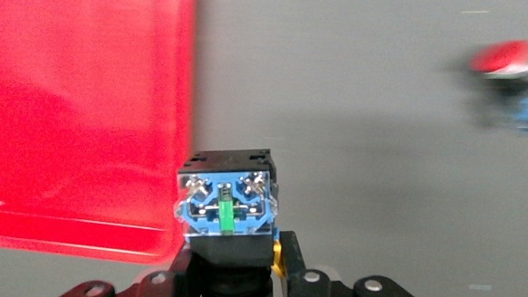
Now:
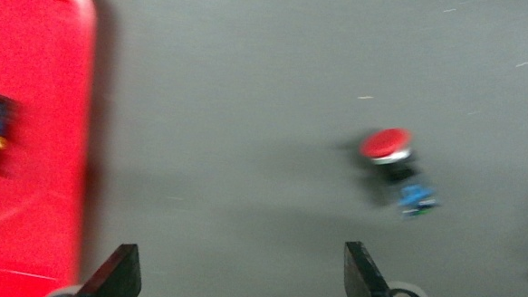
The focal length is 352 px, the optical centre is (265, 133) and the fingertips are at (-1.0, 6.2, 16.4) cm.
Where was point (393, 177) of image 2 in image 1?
[510, 90]
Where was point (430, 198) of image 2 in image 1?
out of view
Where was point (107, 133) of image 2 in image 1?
[205, 73]
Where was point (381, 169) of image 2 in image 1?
[497, 83]
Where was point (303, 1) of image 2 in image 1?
out of view
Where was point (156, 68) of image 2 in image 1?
[251, 0]
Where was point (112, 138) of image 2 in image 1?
[211, 79]
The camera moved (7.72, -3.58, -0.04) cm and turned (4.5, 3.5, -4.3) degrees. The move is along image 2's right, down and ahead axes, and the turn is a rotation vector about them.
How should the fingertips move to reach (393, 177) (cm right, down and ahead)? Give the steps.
In image 1: (510, 90)
Lens distortion: small
Corrected for the turn = (510, 90) rotated by (-4.5, -3.5, 4.3) degrees = (480, 136)
Disparity in x = 480 - 393 = 87 px
Pixels from centre = 480 - 265 = 215 px
Depth = (focal length * move right - pixels from centre * move ahead) / disparity = (352 * 7.72 - 215 * (-0.04)) / 87 = (2717.44 - (-8.6)) / 87 = 2726.04 / 87 = 31.3 cm
Right of the camera = (x - centre x) * depth / focal length = (393 - 265) * 31.3 / 352 = 11.4 cm
Down from the camera = (y - centre y) * depth / focal length = (177 - 133) * 31.3 / 352 = 3.9 cm
From the fingertips = (right, down, depth) - fingertips = (11.4, 3.9, 31.3) - (-1.0, 6.2, 16.4) = (12.4, -2.3, 14.9) cm
Between the fingers? no
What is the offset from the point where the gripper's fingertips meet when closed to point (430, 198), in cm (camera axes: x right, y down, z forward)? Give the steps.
In image 1: out of view, so can't triangulate
Estimated depth: about 31.2 cm
Right of the camera: about 14.8 cm
Down from the camera: about 5.8 cm
From the fingertips = (right, down, depth) - fingertips = (14.8, 5.8, 31.2) - (-1.0, 6.2, 16.4) = (15.8, -0.4, 14.8) cm
Between the fingers? no
